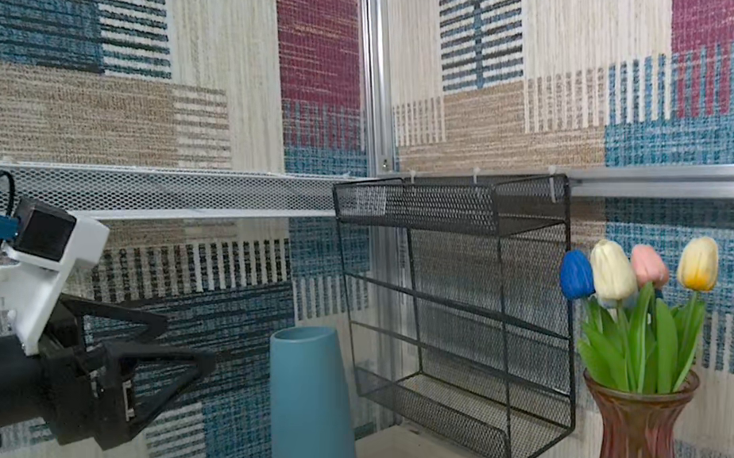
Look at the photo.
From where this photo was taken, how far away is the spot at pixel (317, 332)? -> 67.6 centimeters
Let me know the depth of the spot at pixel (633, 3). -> 54.7 centimeters
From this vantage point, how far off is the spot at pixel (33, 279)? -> 43.1 centimeters
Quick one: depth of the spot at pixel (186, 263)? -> 80.5 centimeters
